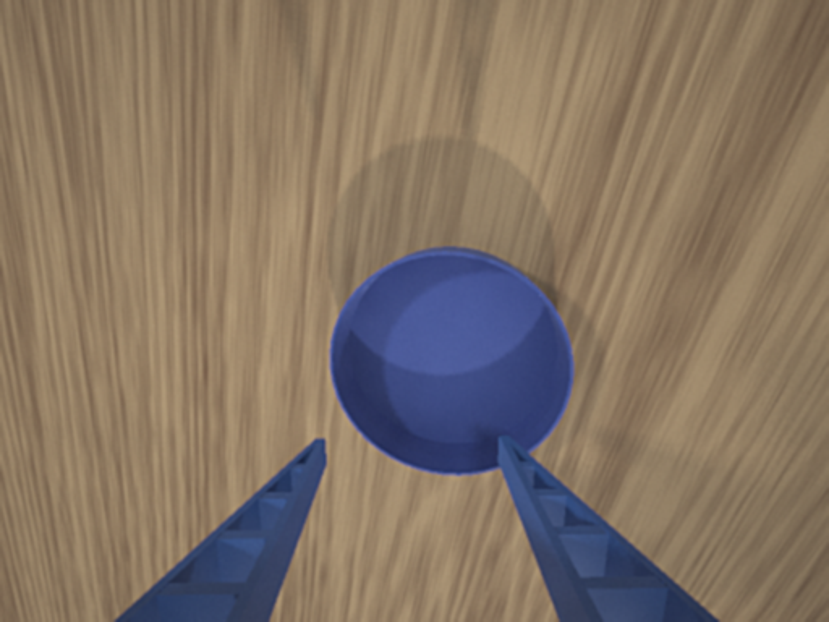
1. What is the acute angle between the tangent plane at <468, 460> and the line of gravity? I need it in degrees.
0
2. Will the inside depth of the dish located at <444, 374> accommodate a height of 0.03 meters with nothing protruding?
No.
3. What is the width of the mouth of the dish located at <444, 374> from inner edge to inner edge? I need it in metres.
0.08
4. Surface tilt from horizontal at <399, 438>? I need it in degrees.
89
